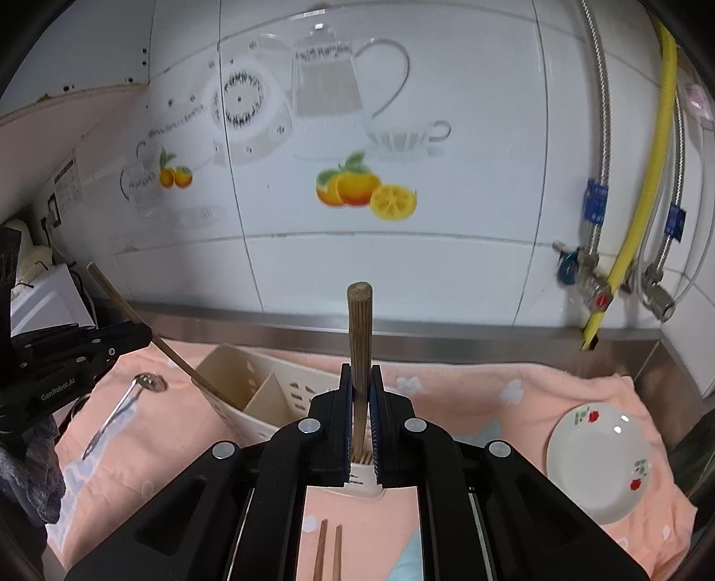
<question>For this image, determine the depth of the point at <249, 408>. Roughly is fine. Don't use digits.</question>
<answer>twenty-four centimetres</answer>
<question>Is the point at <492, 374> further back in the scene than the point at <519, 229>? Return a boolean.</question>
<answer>true</answer>
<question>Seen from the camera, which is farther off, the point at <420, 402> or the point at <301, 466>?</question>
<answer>the point at <420, 402></answer>
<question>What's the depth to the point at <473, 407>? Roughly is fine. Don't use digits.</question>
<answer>thirty-three centimetres</answer>
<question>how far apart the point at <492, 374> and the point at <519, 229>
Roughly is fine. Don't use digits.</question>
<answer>eighteen centimetres</answer>
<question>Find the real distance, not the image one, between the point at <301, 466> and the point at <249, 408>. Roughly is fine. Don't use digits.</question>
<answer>twenty-one centimetres</answer>
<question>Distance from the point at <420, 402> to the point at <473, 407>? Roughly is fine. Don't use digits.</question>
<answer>seven centimetres</answer>
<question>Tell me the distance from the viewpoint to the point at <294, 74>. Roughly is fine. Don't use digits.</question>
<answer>nineteen centimetres</answer>
